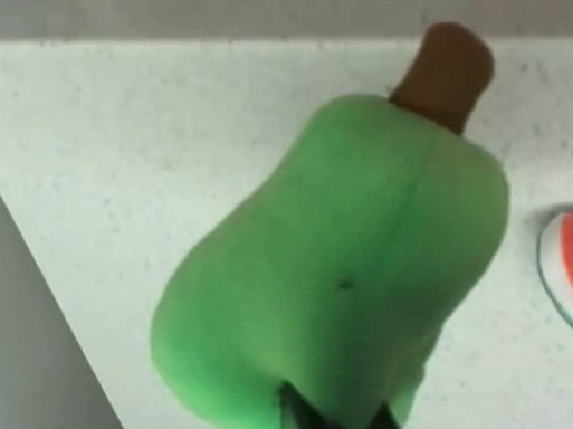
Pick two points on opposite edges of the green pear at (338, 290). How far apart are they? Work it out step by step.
True size ≈ 7.4 cm
Endpoints: (215, 426), (472, 143)
Size in the image = √((472 - 215)² + (426 - 143)²) = 382 px
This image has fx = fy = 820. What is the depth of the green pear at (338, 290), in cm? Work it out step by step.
Distance = focal length · true size / size in the image = 820 · 7.4 / 382 = 15.9 cm
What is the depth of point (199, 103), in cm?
28.1
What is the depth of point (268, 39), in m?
0.253
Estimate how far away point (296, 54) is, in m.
0.251
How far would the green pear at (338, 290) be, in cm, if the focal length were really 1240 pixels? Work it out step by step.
Distance = focal length · true size / size in the image = 1240 · 7.4 / 382 = 24.0 cm
